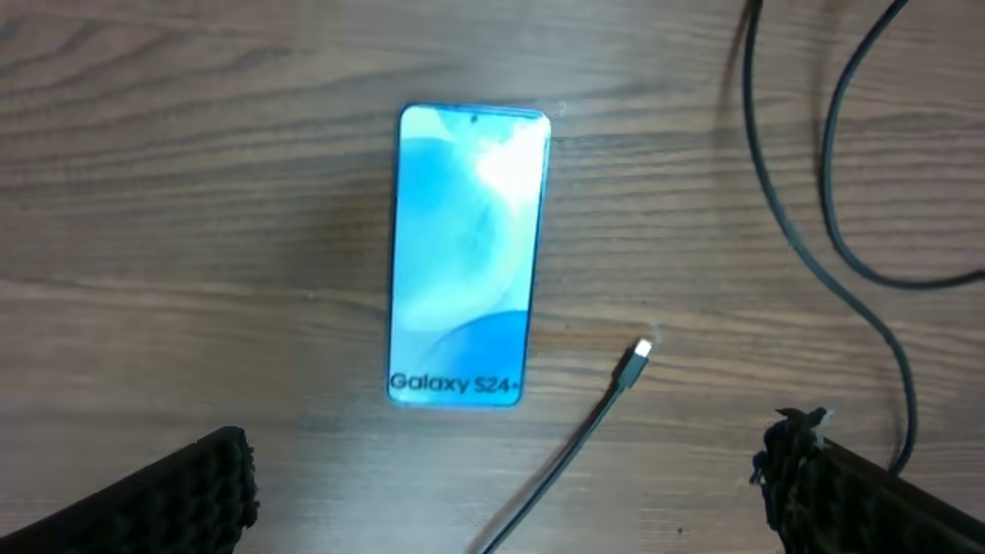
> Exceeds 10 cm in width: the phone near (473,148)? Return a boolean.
false
